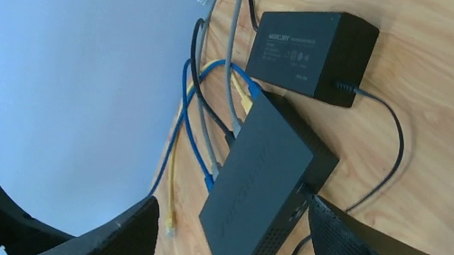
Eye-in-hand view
How broad is the smaller black adapter brick at [313, 51]? (Unit: millimeters) Leave out the unit.
57
What's the straight distance from the switch at [263, 187] over to the smaller black adapter brick at [313, 51]? (Unit: millimeters) Leave out the unit.
111
Which object, the switch at [263, 187] or the smaller black adapter brick at [313, 51], has more distance to the camera?
switch
